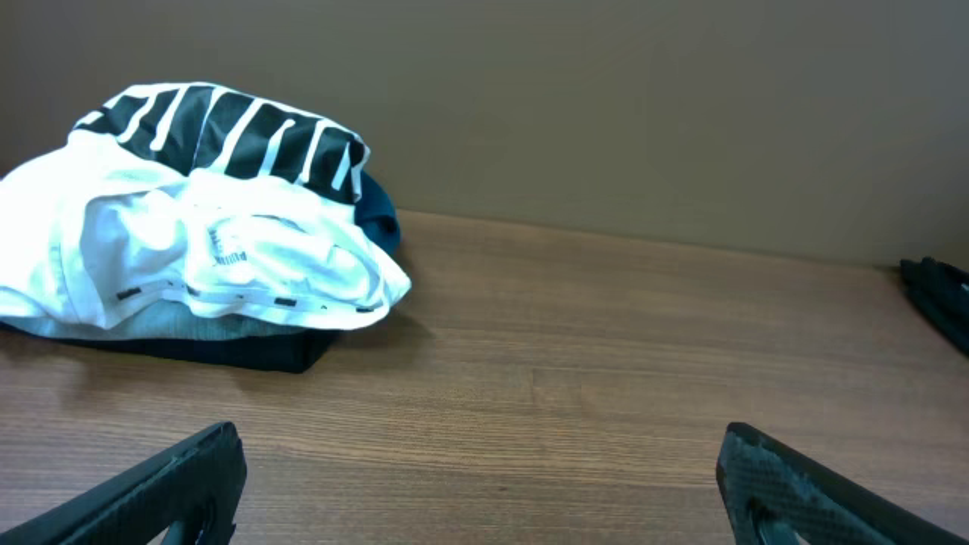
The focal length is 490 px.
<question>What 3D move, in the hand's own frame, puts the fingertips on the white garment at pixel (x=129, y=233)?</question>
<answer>208 mm to the left, then 32 mm down, then 194 mm forward</answer>
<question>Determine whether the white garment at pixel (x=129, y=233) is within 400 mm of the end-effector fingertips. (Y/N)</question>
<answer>Y</answer>
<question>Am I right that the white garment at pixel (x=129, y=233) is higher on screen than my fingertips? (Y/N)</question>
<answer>Y</answer>
